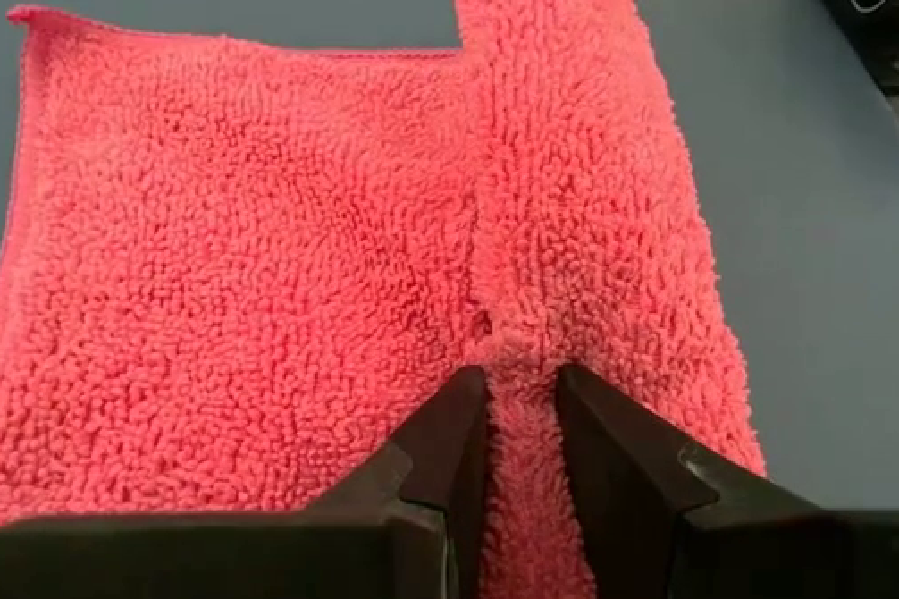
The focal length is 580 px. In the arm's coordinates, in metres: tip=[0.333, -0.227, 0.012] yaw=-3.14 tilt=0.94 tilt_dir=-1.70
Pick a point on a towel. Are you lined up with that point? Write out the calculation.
Towel: pixel (515, 333)
Where the gripper would land, going straight down: (521, 395)
Offset right in the image ≈ -0.003 m
Offset up in the image ≈ 0.008 m
Image right, in the arm's axes = (cos(yaw), sin(yaw)) = (cos(-3.14), sin(-3.14)) = (-1.000, -0.002)
Image up, in the arm's axes = (-sin(yaw), cos(yaw)) = (0.002, -1.000)
Move = offset right × image right + offset up × image up = -0.003 × (-1.000, -0.002) + 0.008 × (0.002, -1.000) = (0.003, -0.008) m
New position = tip + move = (0.333, -0.227) + (0.003, -0.008) = (0.336, -0.235) m
Length of the move = √(0.003² + (-0.008)²) = 0.009 m
Lined up (within 0.02 m)? 0.009 < 0.02, so yes
